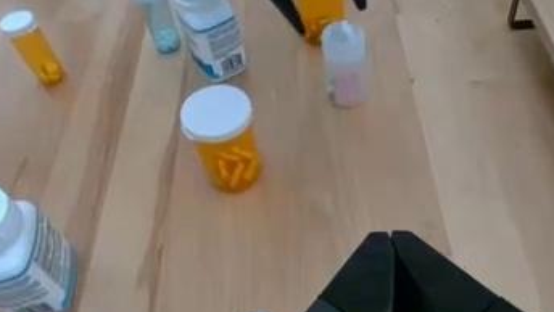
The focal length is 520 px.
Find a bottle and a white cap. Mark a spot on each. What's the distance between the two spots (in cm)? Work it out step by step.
Bottle: at (0, 240), depth ≈ 26.9 cm
White cap: at (218, 105), depth ≈ 33.4 cm
Difference in the image plane ≈ 12.5 cm
Depth difference = 33.4 − 26.9 = 6.5 cm
Straight-line distance = √(difference in the image plane² + depth difference²) = √(12.5² + 6.5²) = 14.1 cm
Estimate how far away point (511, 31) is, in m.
0.465
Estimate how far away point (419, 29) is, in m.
0.471
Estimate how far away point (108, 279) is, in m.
0.332
